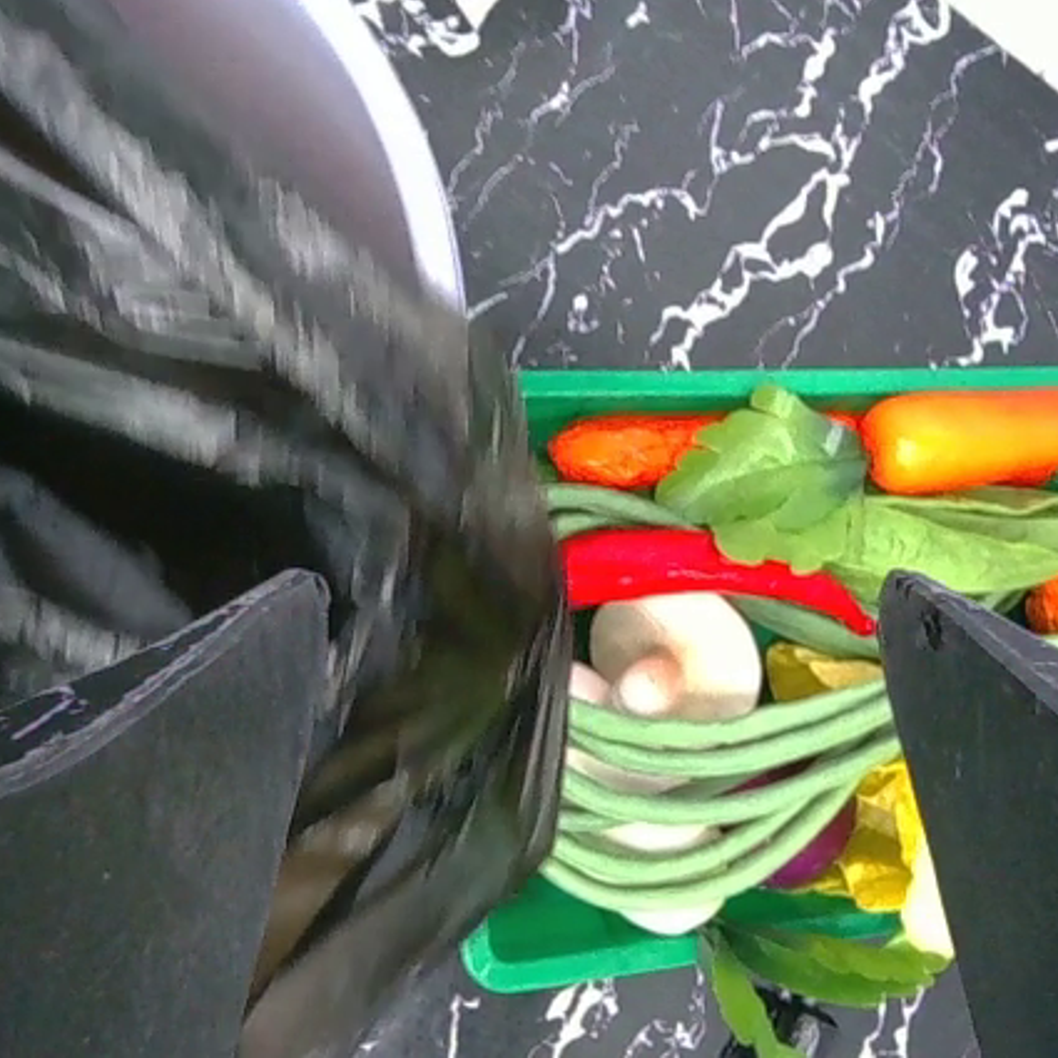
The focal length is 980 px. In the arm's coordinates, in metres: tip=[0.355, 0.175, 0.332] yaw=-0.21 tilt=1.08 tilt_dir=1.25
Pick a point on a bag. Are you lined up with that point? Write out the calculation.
Bag: pixel (205, 409)
Where the gripper would land if lowered straight down: (475, 646)
Error right in the image ≈ -0.068 m
Error up in the image ≈ 0.038 m
Image right, in the arm's axes = (cos(yaw), sin(yaw)) = (cos(-0.21), sin(-0.21)) = (0.978, -0.208)
Image up, in the arm's axes = (-sin(yaw), cos(yaw)) = (0.208, 0.978)
Move = error right × image right + error up × image up = -0.068 × (0.978, -0.208) + 0.038 × (0.208, 0.978) = (-0.059, 0.051) m
Goal = tip + move = (0.355, 0.175) + (-0.059, 0.051) = (0.296, 0.226) m
Distance to move = √((-0.059)² + 0.051²) = 0.078 m
Lined up (within 0.02 m)? 0.078 ≥ 0.02, so no
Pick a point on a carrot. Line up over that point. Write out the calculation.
Carrot: pixel (937, 441)
Where the gripper would land if lowered straight down: (475, 646)
Error right in the image ≈ 0.194 m
Error up in the image ≈ 0.086 m
Image right, in the arm's axes = (cos(yaw), sin(yaw)) = (cos(-0.21), sin(-0.21)) = (0.978, -0.208)
Image up, in the arm's axes = (-sin(yaw), cos(yaw)) = (0.208, 0.978)
Move = error right × image right + error up × image up = 0.194 × (0.978, -0.208) + 0.086 × (0.208, 0.978) = (0.208, 0.044) m
Goal = tip + move = (0.355, 0.175) + (0.208, 0.044) = (0.563, 0.219) m
Distance to move = √(0.208² + 0.044²) = 0.213 m
Lined up already (within 0.02 m)? 0.213 ≥ 0.02, so no
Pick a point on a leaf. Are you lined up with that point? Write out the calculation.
Leaf: pixel (775, 461)
Where the gripper would land if lowered straight down: (475, 646)
Error right in the image ≈ 0.126 m
Error up in the image ≈ 0.079 m
Image right, in the arm's axes = (cos(yaw), sin(yaw)) = (cos(-0.21), sin(-0.21)) = (0.978, -0.208)
Image up, in the arm's axes = (-sin(yaw), cos(yaw)) = (0.208, 0.978)
Move = error right × image right + error up × image up = 0.126 × (0.978, -0.208) + 0.079 × (0.208, 0.978) = (0.140, 0.051) m
Goal = tip + move = (0.355, 0.175) + (0.140, 0.051) = (0.495, 0.226) m
Distance to move = √(0.140² + 0.051²) = 0.149 m
Lined up (within 0.02 m)? 0.149 ≥ 0.02, so no
